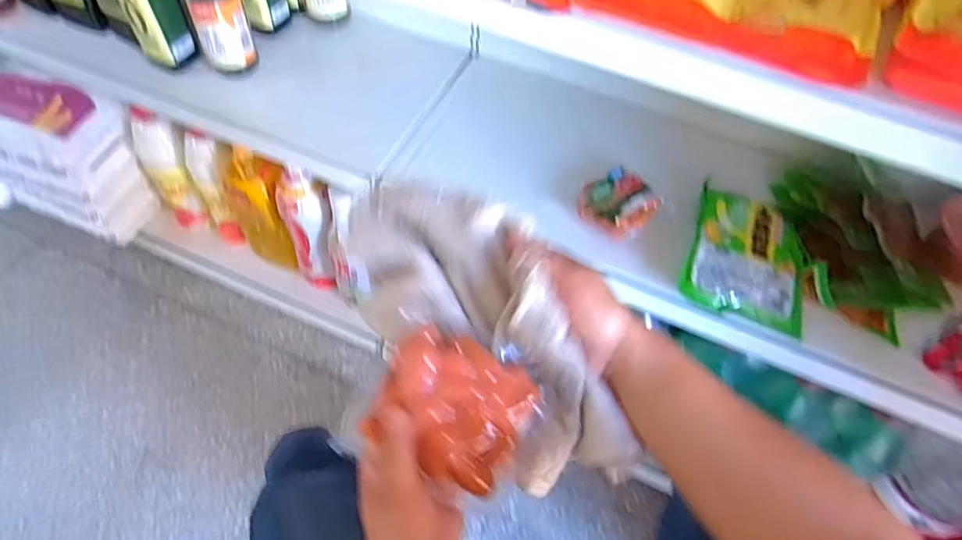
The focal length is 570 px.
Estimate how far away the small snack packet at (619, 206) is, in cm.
71.4
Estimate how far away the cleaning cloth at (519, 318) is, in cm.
39.1
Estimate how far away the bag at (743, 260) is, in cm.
68.6
